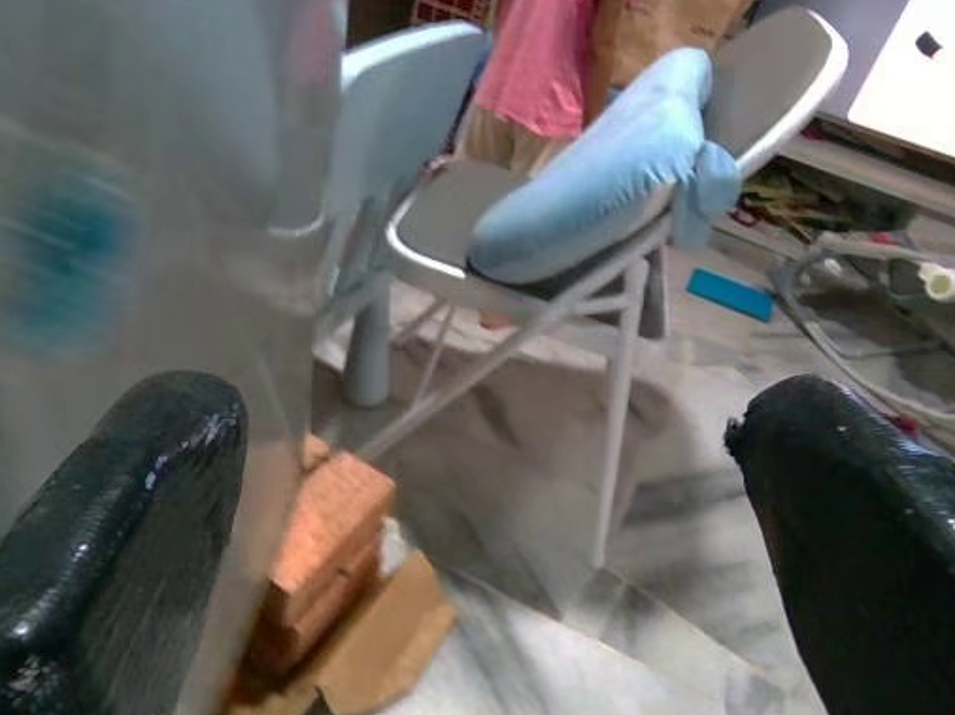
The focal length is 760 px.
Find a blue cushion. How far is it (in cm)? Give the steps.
Location: (580, 206)
Edges: (483, 213), (703, 128)
Span in the image = √((703 - 483)² + (213 - 128)²) = 236 px
True span ≈ 25.9 cm
Depth = focal length · true span / span in the image = 760 · 25.9 / 236 = 83.4 cm
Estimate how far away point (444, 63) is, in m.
0.925
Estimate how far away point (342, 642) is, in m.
0.857
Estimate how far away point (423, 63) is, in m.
0.867
